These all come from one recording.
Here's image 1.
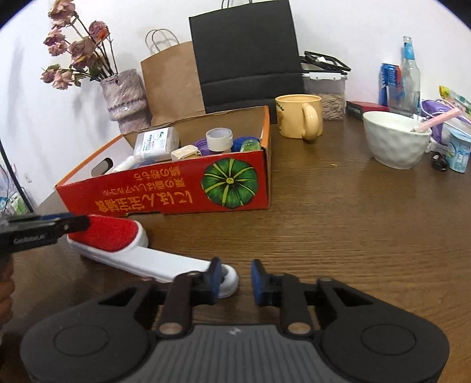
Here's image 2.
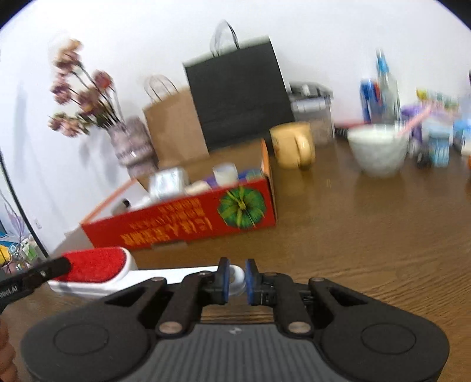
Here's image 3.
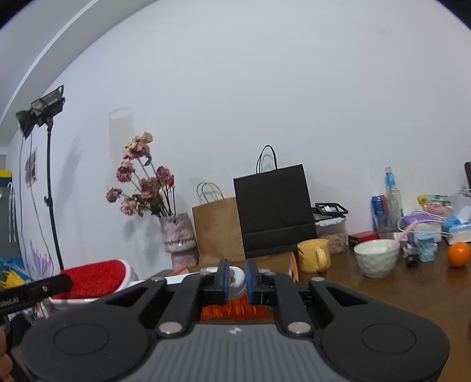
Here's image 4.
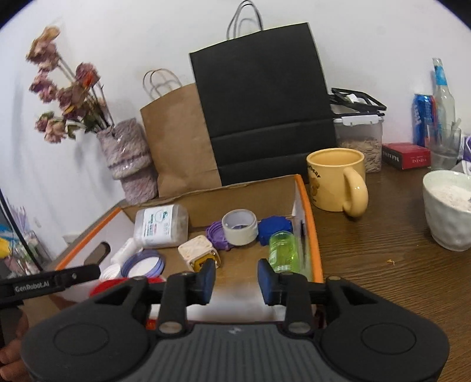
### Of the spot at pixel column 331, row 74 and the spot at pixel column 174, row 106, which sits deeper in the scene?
The spot at pixel column 174, row 106.

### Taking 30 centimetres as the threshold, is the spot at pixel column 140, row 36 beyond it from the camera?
Yes.

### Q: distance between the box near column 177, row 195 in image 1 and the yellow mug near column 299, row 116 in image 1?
27.6 centimetres.

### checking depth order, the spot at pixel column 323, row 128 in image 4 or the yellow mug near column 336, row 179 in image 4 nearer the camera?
The yellow mug near column 336, row 179 in image 4.

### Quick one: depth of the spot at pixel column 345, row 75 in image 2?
52.7 centimetres.

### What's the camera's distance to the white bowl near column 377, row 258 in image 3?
40.7 centimetres.

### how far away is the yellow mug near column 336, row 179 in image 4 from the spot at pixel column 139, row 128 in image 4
55.8 centimetres.

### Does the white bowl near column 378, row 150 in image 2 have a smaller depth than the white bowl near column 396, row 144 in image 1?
No.

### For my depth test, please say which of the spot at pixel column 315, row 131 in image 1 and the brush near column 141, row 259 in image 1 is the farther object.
The spot at pixel column 315, row 131 in image 1.

